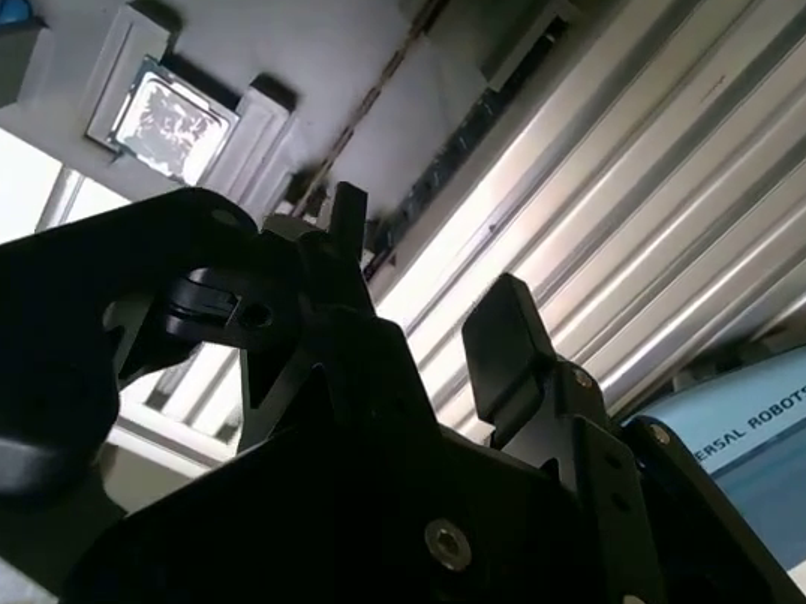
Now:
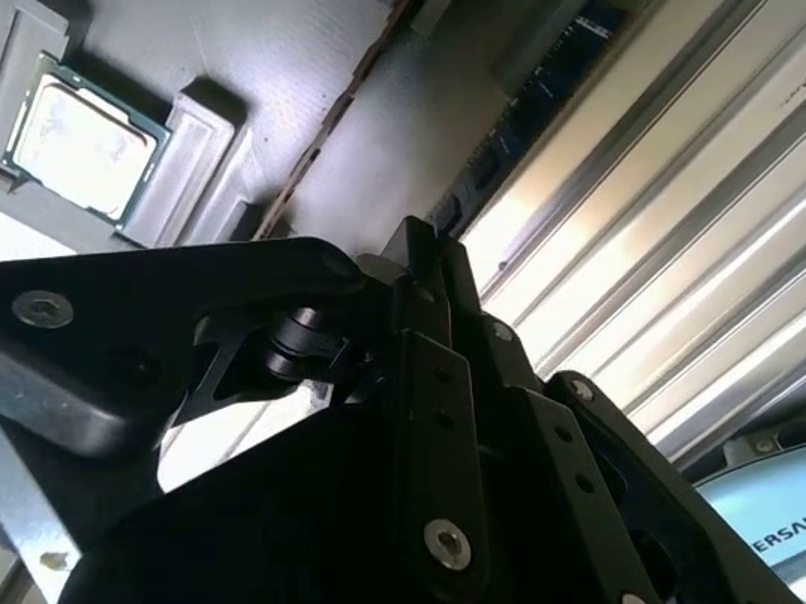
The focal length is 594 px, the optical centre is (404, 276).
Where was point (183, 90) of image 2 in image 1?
[251, 84]
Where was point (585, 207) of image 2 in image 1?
[556, 179]
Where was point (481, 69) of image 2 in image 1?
[476, 70]
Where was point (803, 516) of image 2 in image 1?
[733, 428]
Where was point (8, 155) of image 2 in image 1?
[112, 134]
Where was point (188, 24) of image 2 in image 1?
[256, 35]
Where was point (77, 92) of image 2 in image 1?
[170, 85]
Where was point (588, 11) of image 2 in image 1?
[552, 29]
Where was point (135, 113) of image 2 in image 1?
[213, 101]
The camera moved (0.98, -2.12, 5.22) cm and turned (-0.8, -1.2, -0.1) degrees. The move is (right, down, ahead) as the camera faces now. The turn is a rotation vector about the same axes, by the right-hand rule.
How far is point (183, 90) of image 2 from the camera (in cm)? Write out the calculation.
In image 1: (251, 84)
Lens distortion: small
Corrected for the turn = (251, 84) rotated by (0.8, 1.2, 0.1) degrees = (264, 76)
Shift in x = 264 - 183 = 81 px
Pixels from centre = 264 - 404 = -140 px
Depth = (focal length × move right - pixels from centre × move ahead) / shift = (594 × 0.98 - (-140) × 5.22) / 81 = (582.12 - (-730.8)) / 81 = 1312.92 / 81 = 16.2 cm
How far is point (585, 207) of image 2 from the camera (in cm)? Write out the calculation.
In image 1: (556, 179)
Lens distortion: small
Corrected for the turn = (556, 179) rotated by (0.8, 1.2, 0.1) degrees = (570, 170)
Shift in y = 170 - 207 = -37 px
Pixels from centre = 170 - 276 = -106 px
Depth = (focal length × move down - pixels from centre × move ahead) / shift = (594 × (-2.12) - (-106) × 5.22) / (-37) = (-1259.28 - (-553.32)) / (-37) = -705.96 / (-37) = 19.1 cm
